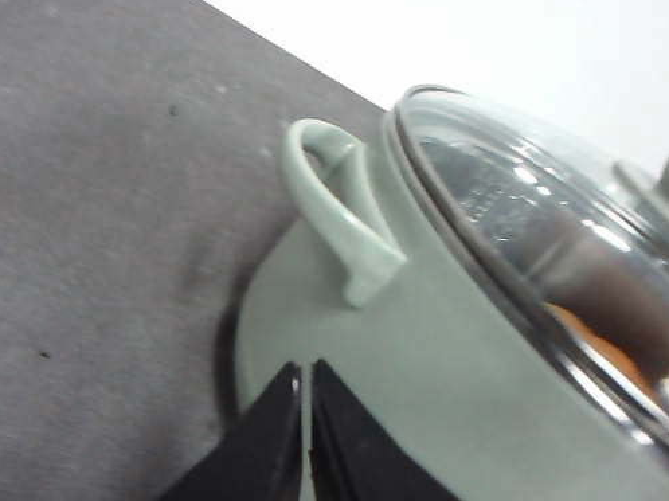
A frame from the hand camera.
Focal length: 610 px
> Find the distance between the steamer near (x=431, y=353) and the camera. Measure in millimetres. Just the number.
182
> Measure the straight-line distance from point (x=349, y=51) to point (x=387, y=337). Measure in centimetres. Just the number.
60.6
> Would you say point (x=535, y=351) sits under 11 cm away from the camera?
no
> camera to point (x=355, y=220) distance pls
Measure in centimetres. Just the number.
18.9
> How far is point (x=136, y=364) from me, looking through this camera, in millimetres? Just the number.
265
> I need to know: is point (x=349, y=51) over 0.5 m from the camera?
yes
